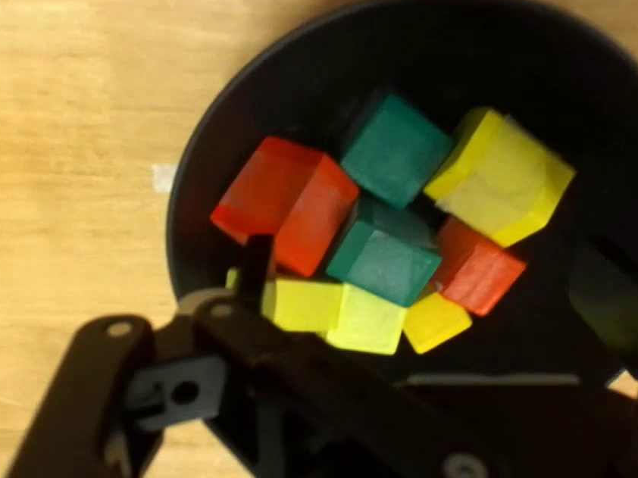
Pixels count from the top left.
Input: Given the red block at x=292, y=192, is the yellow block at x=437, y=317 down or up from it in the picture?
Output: down
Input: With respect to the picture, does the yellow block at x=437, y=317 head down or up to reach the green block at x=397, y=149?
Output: up
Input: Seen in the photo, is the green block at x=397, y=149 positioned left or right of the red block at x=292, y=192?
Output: right
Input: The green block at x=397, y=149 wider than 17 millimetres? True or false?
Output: true
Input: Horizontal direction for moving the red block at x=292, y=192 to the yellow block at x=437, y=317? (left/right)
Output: right
